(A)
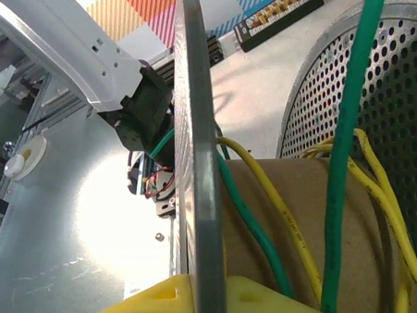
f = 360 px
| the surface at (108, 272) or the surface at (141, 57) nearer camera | The surface at (108, 272) |
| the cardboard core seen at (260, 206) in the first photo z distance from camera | 4.8 inches |
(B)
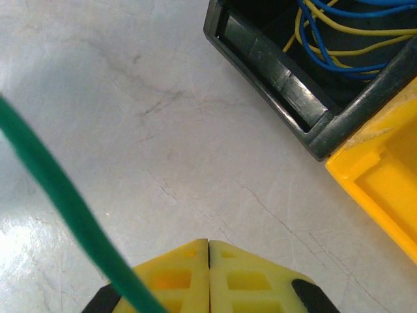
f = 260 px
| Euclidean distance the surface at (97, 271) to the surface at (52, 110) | 6.4 inches |
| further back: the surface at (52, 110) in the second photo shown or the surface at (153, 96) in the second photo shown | The surface at (52, 110) in the second photo shown |
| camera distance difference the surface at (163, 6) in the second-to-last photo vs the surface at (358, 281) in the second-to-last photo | 22.8 inches |
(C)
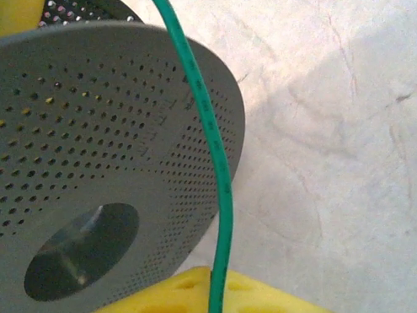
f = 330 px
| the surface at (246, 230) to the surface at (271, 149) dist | 2.3 inches |
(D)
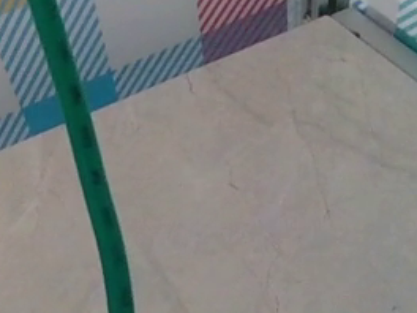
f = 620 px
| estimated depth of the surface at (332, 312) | 13.8 inches |
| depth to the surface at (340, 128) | 18.0 inches |
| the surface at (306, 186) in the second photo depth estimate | 6.3 inches |
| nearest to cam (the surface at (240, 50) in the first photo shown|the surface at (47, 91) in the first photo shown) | The surface at (240, 50) in the first photo shown |
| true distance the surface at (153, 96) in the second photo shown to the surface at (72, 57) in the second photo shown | 4.6 inches |
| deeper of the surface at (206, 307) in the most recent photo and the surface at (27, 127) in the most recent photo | The surface at (27, 127) in the most recent photo |
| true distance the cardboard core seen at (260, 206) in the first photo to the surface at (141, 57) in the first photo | 28.3 inches |
